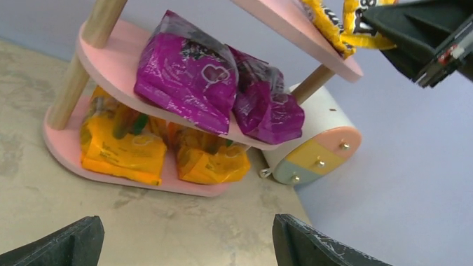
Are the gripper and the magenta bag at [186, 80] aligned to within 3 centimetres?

Nope.

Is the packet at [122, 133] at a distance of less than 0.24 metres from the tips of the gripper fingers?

Nope.

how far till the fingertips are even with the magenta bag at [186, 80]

0.252 metres.

